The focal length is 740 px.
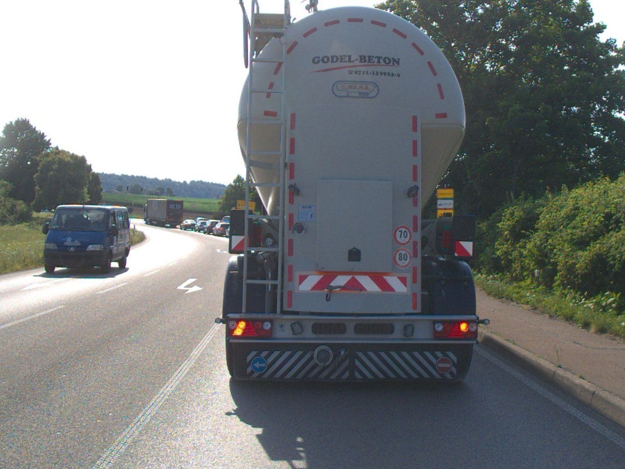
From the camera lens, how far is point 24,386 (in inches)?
287

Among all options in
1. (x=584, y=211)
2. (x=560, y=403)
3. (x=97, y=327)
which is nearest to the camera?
(x=560, y=403)

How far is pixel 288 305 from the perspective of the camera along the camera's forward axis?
6.83 metres

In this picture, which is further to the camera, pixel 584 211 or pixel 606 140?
pixel 606 140

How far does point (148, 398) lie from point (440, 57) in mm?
4308

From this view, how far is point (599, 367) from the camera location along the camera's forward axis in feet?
25.6

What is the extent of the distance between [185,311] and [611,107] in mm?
19216

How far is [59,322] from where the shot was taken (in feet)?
39.4

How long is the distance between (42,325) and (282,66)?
20.9 ft

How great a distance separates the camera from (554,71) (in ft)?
90.0

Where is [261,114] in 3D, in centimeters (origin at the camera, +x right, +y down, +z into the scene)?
(-51, -115, 748)

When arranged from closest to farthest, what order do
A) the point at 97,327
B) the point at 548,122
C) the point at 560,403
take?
1. the point at 560,403
2. the point at 97,327
3. the point at 548,122

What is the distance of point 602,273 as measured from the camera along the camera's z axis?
12.9 meters

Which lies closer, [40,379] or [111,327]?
[40,379]

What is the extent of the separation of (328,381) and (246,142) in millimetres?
2509

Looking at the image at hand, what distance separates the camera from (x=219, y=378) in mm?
7668

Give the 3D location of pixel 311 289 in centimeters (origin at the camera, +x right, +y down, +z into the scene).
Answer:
(-1, 50, 708)

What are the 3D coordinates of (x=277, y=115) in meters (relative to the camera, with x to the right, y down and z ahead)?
(-0.35, -1.14, 7.46)

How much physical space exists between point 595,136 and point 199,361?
70.7 ft

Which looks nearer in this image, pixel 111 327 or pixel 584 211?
pixel 111 327

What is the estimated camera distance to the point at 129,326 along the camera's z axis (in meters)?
11.5

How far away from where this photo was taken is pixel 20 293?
55.5 feet

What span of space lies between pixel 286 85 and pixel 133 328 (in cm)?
551
